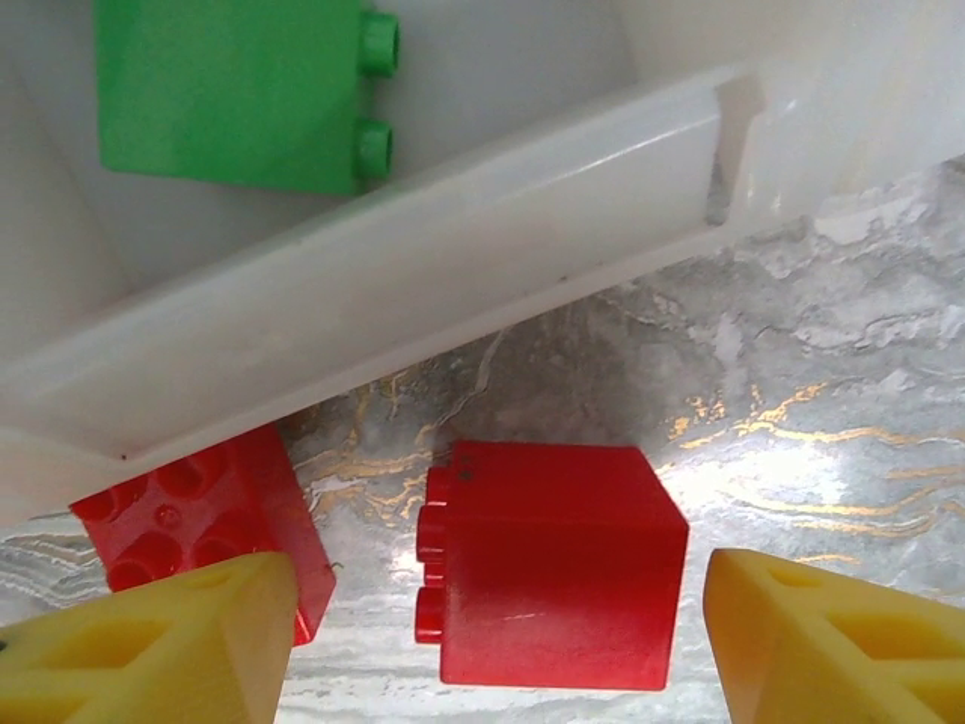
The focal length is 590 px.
the containers at (451,288) vs the red lego at (549,566) nearest fingers - the red lego
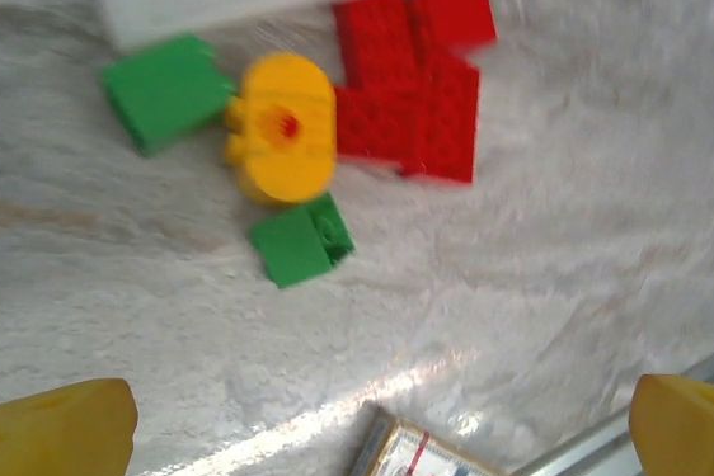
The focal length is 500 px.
the loose green brick at (165,89) vs the red plates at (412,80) nearest fingers - the loose green brick
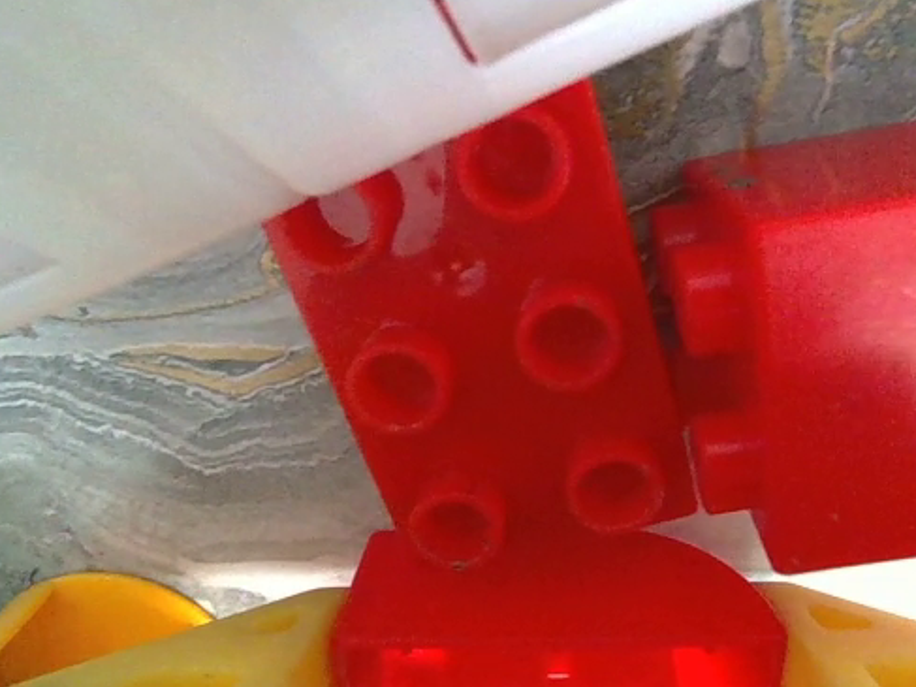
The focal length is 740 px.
the white tray at (157,66) vs the red lego at (557,640) nearest fingers - the red lego
